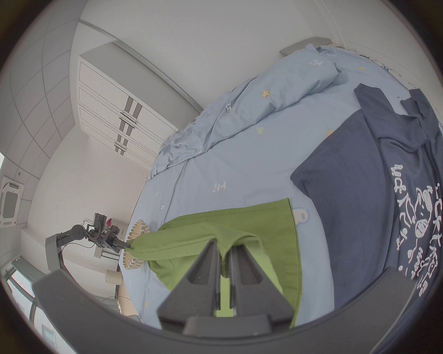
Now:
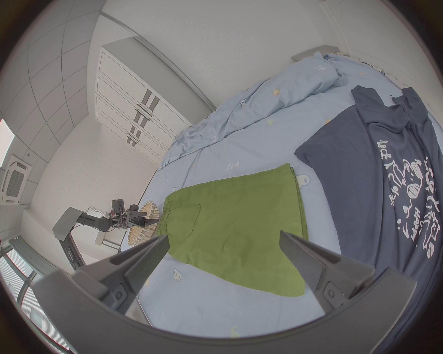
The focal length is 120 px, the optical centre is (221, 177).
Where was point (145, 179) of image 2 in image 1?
[137, 187]
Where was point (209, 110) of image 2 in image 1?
[196, 113]
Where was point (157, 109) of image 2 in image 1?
[141, 116]
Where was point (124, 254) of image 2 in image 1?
on the gripper
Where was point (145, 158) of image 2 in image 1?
[136, 165]
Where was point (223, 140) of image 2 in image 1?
[209, 152]
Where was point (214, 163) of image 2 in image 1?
[199, 181]
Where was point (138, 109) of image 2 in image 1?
[122, 117]
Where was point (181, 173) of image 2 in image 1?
[168, 187]
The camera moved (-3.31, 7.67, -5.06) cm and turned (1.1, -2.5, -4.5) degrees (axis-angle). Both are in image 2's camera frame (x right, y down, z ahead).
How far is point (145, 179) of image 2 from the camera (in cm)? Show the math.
Match in image 1: (137, 187)
Lens distortion: too large to triangulate
Estimated depth ≈ 254.0 cm
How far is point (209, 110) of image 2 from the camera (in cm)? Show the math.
Match in image 1: (196, 113)
Lens distortion: too large to triangulate
Estimated depth ≈ 155.0 cm
